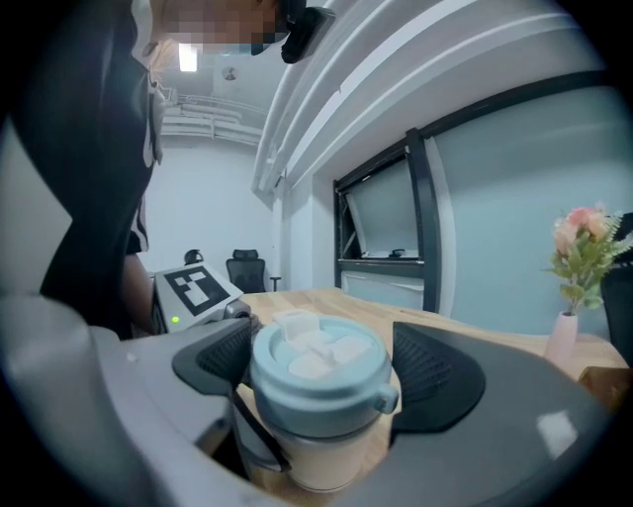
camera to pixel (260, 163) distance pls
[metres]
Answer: around 1.45 metres
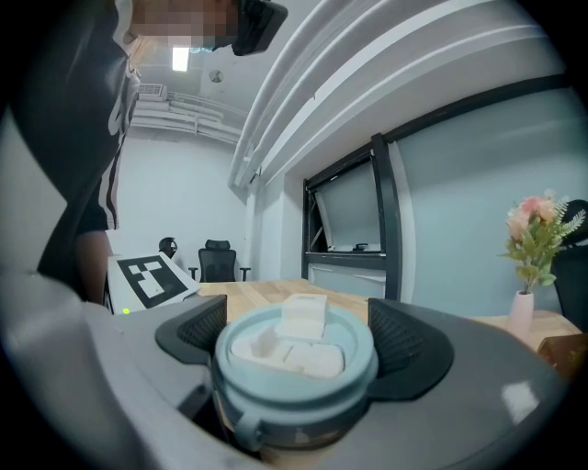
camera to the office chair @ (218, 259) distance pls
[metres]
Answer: around 1.78 metres
